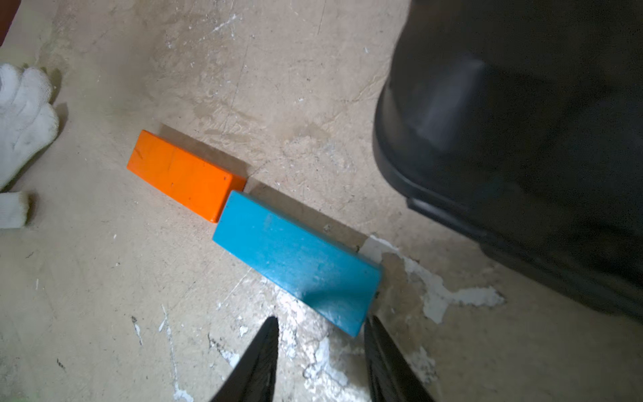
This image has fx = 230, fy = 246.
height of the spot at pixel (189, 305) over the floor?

0 mm.

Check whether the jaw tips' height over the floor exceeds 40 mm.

No.

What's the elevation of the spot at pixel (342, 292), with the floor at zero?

16 mm.

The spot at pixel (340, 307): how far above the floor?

16 mm.

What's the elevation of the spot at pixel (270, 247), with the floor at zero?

16 mm.

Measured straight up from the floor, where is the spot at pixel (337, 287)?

16 mm.

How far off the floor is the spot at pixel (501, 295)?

0 mm.

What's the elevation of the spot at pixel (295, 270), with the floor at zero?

16 mm.

